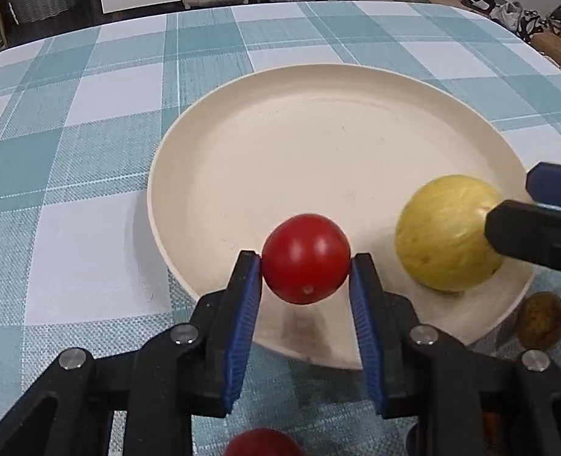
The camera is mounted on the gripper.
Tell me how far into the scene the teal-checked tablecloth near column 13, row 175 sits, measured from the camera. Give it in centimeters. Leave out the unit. 22.2
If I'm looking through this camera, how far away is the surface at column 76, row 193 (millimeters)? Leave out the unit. 214
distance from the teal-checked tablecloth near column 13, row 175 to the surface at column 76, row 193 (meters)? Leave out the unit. 0.067
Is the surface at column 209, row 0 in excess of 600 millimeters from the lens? yes
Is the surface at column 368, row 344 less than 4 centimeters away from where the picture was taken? no
